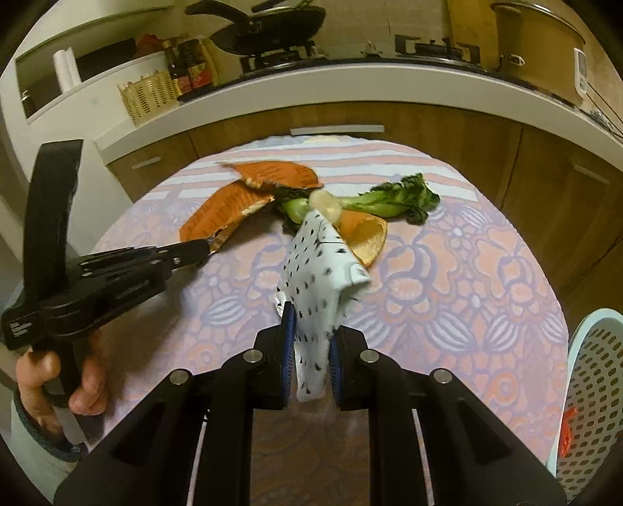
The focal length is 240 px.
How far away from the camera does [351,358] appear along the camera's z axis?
0.255ft

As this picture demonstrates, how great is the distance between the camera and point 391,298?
14.8 centimetres

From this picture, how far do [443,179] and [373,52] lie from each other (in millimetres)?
288

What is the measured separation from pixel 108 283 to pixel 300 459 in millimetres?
136

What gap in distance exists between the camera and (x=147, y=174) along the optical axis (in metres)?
0.500

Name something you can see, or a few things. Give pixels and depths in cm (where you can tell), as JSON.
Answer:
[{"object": "orange peel", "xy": [368, 237], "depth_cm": 15.7}, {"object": "pale perforated basket", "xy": [588, 389]}, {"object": "white counter", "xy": [312, 97], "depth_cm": 28.6}, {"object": "pale slice", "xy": [325, 204], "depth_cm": 14.6}]

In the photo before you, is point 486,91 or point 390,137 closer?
point 486,91

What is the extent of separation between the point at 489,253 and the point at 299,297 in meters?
0.156

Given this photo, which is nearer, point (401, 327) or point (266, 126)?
point (401, 327)

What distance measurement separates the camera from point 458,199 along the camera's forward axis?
0.634ft

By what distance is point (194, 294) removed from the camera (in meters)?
0.179

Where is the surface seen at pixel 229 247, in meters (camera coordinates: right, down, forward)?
(-0.074, -0.005, 0.207)

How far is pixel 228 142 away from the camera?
389mm

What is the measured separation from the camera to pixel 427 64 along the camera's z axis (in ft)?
0.829

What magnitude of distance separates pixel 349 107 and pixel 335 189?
159mm

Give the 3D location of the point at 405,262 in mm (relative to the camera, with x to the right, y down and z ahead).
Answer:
(67, 7, 162)

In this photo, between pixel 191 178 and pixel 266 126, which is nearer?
pixel 191 178

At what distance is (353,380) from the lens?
0.226ft
